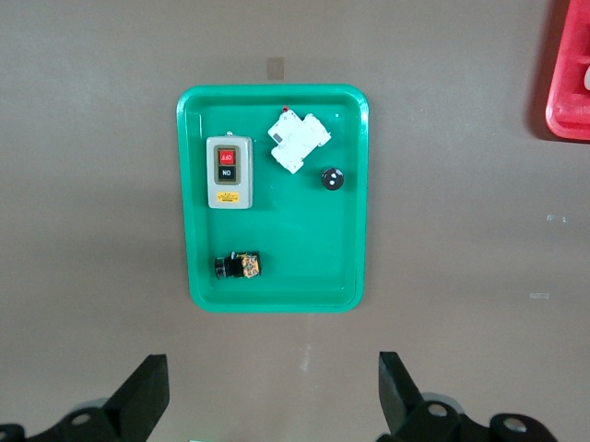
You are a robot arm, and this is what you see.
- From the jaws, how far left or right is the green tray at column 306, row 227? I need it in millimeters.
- 23 millimeters right
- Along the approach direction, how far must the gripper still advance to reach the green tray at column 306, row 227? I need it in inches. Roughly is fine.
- 15 inches
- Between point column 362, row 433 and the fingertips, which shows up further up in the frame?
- the fingertips
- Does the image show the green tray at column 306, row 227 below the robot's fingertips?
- no
